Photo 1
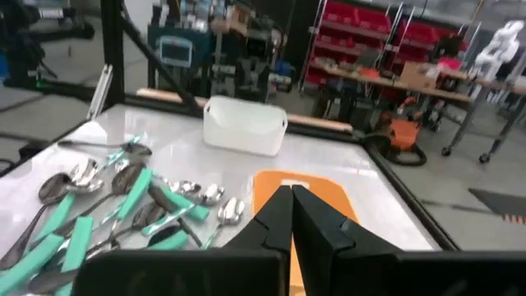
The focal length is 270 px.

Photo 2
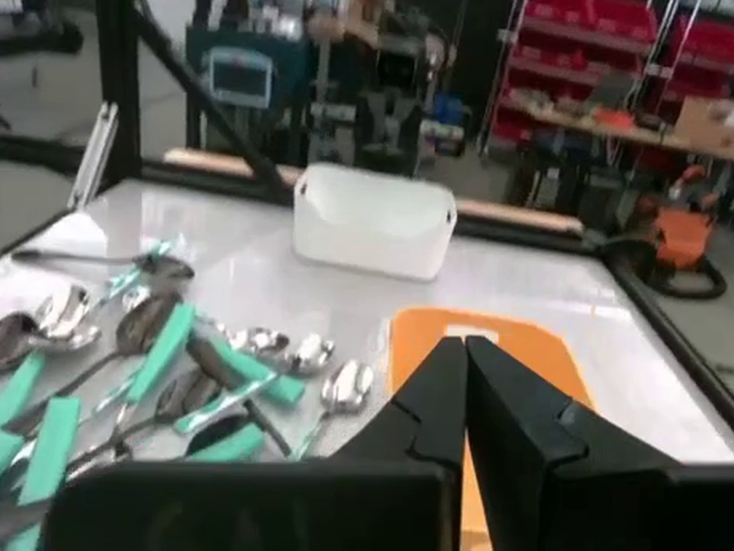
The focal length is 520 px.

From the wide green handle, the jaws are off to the right as seen in the photo.
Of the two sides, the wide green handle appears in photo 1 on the left.
